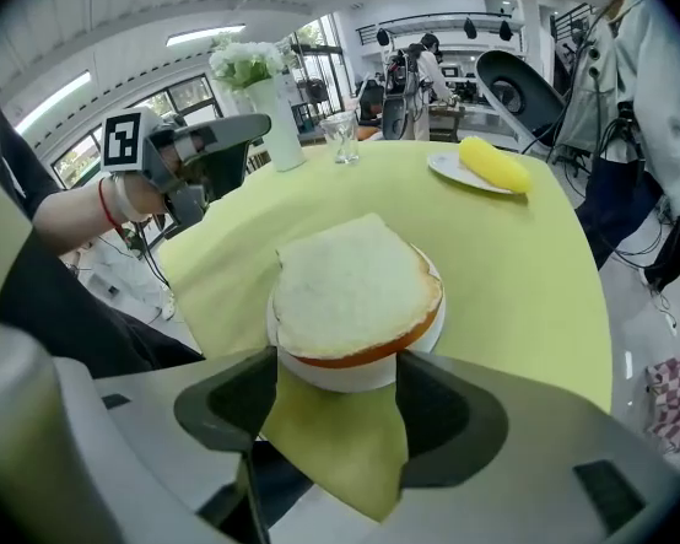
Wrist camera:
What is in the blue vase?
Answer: The vase is white rather than blue, and it holds white flowers.
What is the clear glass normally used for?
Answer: It is normally used for holding drinks.
How far is the white plate near (432, 338) from me, looking through this camera, in millimetres? Just the number.
Answer: 124
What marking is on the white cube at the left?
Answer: A black and white square marker
